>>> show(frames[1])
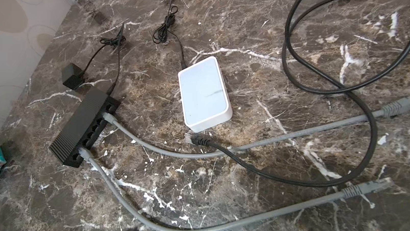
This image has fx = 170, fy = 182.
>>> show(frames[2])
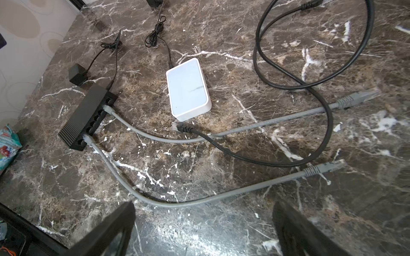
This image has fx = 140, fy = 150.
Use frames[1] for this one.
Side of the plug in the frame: left.
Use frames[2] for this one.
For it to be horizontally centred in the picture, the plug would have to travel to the right.
